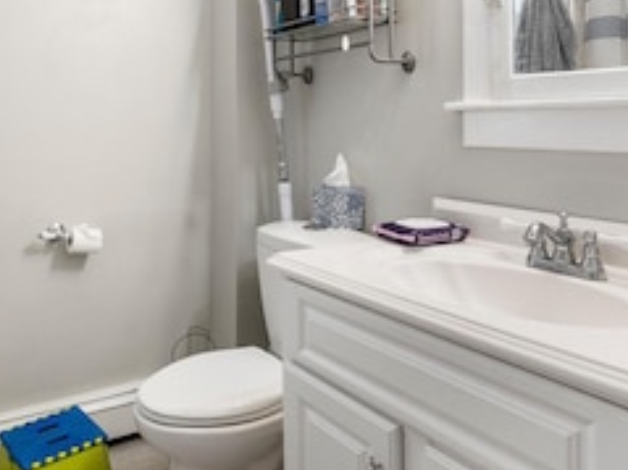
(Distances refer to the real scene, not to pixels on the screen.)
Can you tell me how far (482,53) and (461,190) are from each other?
0.34 m

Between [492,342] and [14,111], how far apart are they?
4.87 ft

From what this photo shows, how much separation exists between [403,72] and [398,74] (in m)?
0.02

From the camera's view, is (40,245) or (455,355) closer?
(455,355)

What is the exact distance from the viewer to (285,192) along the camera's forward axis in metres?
1.97

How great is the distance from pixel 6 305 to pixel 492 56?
1.56m

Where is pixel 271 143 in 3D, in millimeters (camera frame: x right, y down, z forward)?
(-164, -337, 2085)

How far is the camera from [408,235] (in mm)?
1475

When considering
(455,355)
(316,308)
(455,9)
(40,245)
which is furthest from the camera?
(40,245)

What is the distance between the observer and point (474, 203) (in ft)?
5.12

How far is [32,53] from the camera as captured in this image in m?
1.68

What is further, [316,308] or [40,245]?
[40,245]

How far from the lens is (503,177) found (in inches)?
59.1

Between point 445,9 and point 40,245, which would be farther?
point 40,245

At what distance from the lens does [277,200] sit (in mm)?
2124

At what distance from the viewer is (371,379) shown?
1133mm

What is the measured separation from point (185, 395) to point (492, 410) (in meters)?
0.80

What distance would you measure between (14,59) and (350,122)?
107 centimetres

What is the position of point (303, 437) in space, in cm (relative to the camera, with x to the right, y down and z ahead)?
(-4, 38, 130)

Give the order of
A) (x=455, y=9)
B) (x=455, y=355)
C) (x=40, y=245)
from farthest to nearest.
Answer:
(x=40, y=245)
(x=455, y=9)
(x=455, y=355)

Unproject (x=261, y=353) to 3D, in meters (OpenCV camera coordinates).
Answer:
(-0.17, 0.31, 1.78)

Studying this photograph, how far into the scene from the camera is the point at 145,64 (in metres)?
1.92

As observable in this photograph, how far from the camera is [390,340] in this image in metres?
1.09
